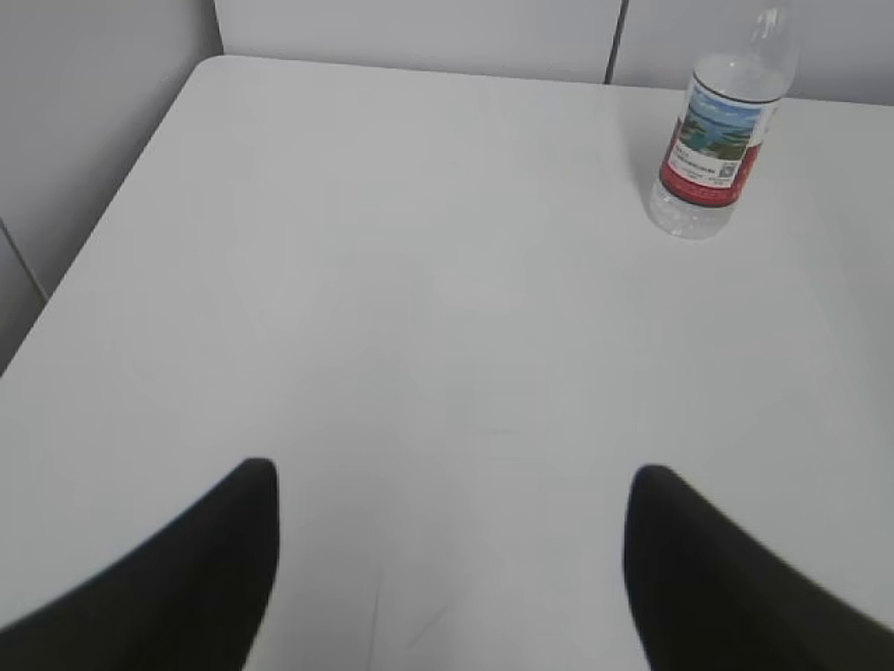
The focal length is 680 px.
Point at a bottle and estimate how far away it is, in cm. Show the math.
Location: (741, 83)
Edge pixels: (685, 96), (765, 133)
Size in pixels = √((765 - 685)² + (133 - 96)²) = 88 px
Actual size ≈ 5.9 cm
Distance from the camera = focal length × actual size / size in pixels = 680 × 5.9 / 88 = 45.6 cm
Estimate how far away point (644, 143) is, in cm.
62.8
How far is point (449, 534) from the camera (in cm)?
36.0
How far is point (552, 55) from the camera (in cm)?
71.3
